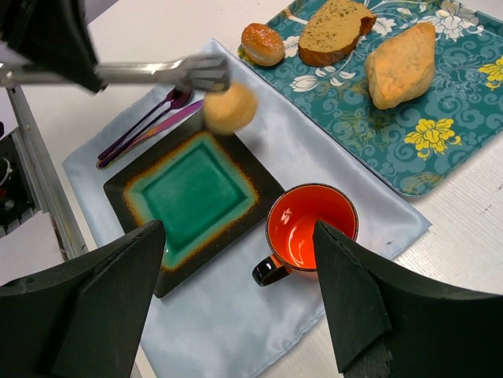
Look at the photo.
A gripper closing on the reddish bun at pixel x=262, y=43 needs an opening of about 6.8cm.
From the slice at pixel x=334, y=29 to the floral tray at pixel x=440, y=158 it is 24.4cm.
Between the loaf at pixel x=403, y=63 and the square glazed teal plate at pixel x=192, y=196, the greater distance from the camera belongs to the square glazed teal plate.
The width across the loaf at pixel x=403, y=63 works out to 9.0cm.
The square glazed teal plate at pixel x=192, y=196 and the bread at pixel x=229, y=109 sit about 14.6cm from each other.
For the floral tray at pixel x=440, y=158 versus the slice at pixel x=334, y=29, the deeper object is the slice.
